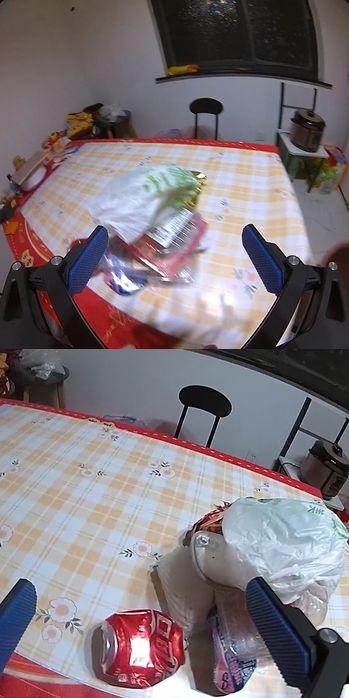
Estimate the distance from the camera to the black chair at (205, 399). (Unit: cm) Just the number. 108.9
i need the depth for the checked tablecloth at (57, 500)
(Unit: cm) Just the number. 45.6
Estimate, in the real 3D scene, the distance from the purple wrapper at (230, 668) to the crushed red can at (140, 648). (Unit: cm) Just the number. 11.6
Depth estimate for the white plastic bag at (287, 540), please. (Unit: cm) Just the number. 27.0
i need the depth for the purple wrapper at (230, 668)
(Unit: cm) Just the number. 29.1
